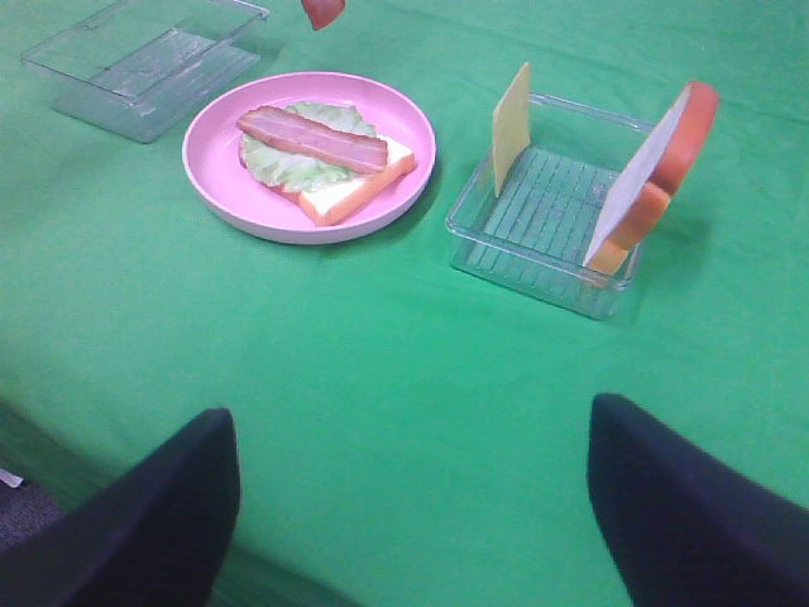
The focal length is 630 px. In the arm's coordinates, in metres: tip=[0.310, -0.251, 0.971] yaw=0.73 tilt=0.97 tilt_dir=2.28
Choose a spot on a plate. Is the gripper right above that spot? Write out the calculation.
Plate: at (243, 201)
Spot straight below the gripper: below the picture
Error right in the picture ≈ -0.111 m
Error up in the picture ≈ 0.298 m
Picture right, in the arm's axes = (cos(yaw), sin(yaw)) = (cos(0.73), sin(0.73)) = (0.745, 0.667)
Picture up, in the arm's axes = (-sin(yaw), cos(yaw)) = (-0.667, 0.745)
Move = error right · picture right + error up · picture up = -0.111 · (0.745, 0.667) + 0.298 · (-0.667, 0.745) = (-0.281, 0.148) m
Target = tip + move = (0.310, -0.251) + (-0.281, 0.148) = (0.029, -0.103) m
Distance to move = √((-0.281)² + 0.148²) = 0.318 m
Lined up (within 0.02 m)? 0.318 ≥ 0.02, so no
